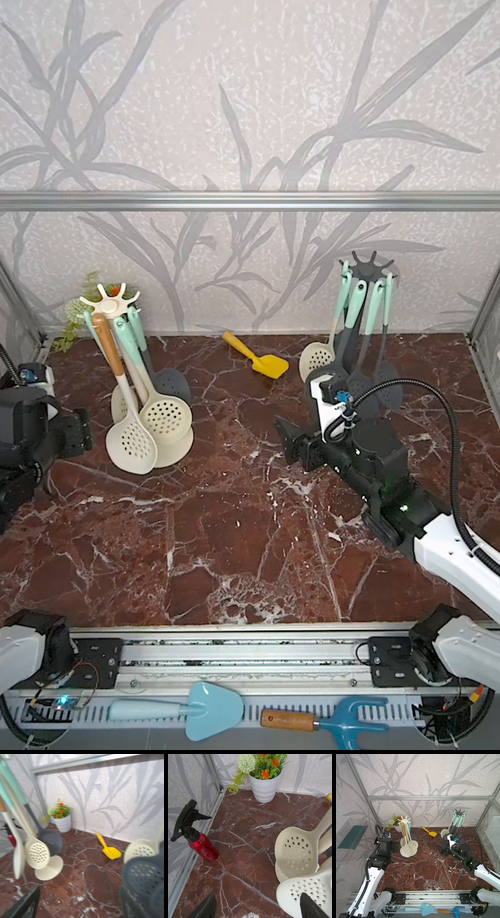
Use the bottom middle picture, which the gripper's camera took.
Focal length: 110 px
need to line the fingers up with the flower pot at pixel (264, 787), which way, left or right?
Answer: right
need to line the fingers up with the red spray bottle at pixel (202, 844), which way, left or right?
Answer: left
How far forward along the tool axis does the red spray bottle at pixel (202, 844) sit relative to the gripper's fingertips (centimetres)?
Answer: 19.2 cm
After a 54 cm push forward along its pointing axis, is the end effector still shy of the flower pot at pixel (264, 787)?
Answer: no
